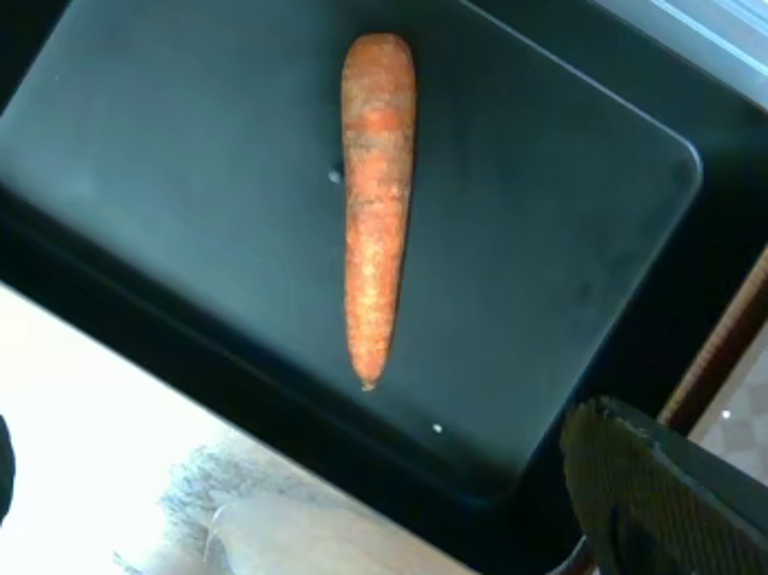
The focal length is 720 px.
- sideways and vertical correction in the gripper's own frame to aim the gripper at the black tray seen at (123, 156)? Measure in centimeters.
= 6.1 to the left, then 4.2 down
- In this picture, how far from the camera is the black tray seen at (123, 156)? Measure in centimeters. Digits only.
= 28.0
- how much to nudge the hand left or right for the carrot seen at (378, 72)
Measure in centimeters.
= 3.4 to the right
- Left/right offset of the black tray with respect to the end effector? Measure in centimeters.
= 6.1 to the left
